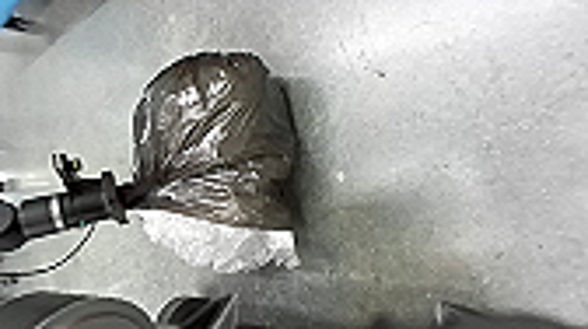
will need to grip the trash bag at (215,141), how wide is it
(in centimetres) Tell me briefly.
The trash bag at (215,141): about 23.8 cm.

